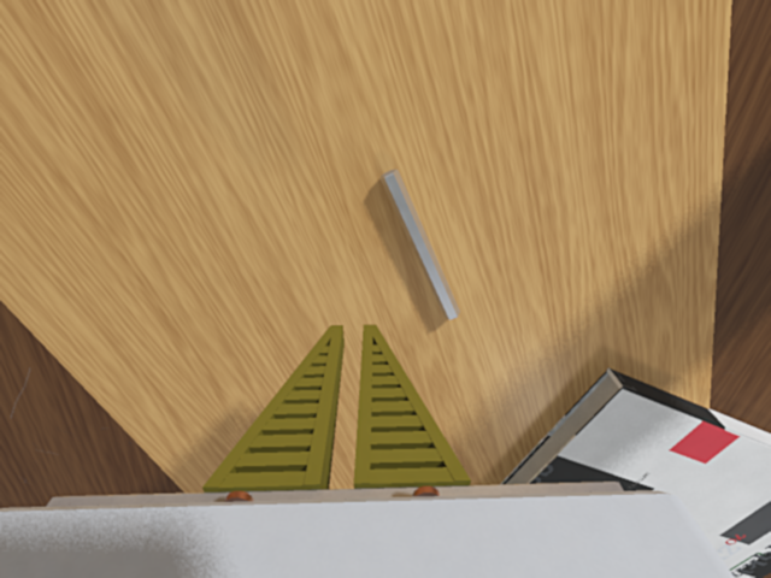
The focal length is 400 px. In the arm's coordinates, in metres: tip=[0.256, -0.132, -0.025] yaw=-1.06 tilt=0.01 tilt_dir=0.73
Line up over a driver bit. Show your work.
Driver bit: pixel (419, 242)
Where the gripper would land: (359, 276)
Gap right in the picture ≈ 0.025 m
Gap up in the picture ≈ 0.017 m
Picture right, in the arm's axes = (cos(yaw), sin(yaw)) = (cos(-1.06), sin(-1.06)) = (0.489, -0.872)
Picture up, in the arm's axes = (-sin(yaw), cos(yaw)) = (0.872, 0.489)
Move = gap right × picture right + gap up × picture up = 0.025 × (0.489, -0.872) + 0.017 × (0.872, 0.489) = (0.027, -0.013) m
New position = tip + move = (0.256, -0.132) + (0.027, -0.013) = (0.283, -0.145) m
Distance to move = √(0.027² + (-0.013)²) = 0.030 m
Lined up already (within 0.02 m)? 0.030 ≥ 0.02, so no
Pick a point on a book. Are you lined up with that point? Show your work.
Book: pixel (669, 459)
Where the gripper would land: (359, 276)
Gap right in the picture ≈ 0.156 m
Gap up in the picture ≈ -0.104 m
Picture right, in the arm's axes = (cos(yaw), sin(yaw)) = (cos(-1.06), sin(-1.06)) = (0.489, -0.872)
Picture up, in the arm's axes = (-sin(yaw), cos(yaw)) = (0.872, 0.489)
Move = gap right × picture right + gap up × picture up = 0.156 × (0.489, -0.872) + (-0.104) × (0.872, 0.489) = (-0.014, -0.187) m
New position = tip + move = (0.256, -0.132) + (-0.014, -0.187) = (0.242, -0.319) m
Distance to move = √((-0.014)² + (-0.187)²) = 0.188 m
Lined up (within 0.02 m)? 0.188 ≥ 0.02, so no
